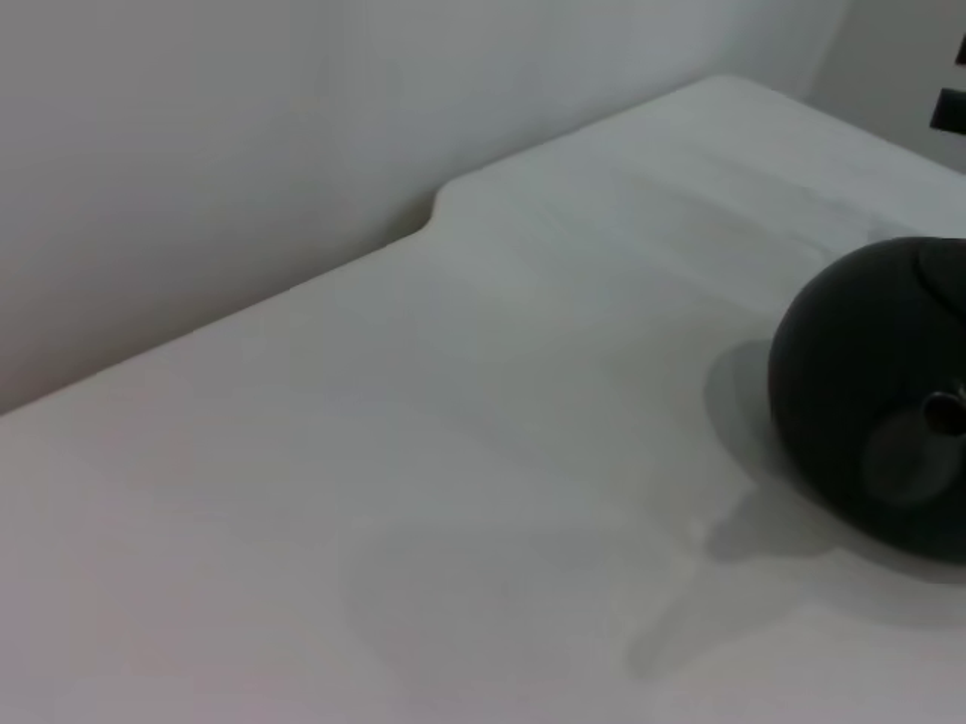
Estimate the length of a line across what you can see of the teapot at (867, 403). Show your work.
Real size ≈ 10.7 cm
Opposite edges: (867, 246), (867, 533)
Apparent size = 533 - 246 = 287 px
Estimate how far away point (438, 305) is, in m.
0.410
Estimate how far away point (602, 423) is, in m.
0.367
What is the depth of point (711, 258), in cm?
49.2
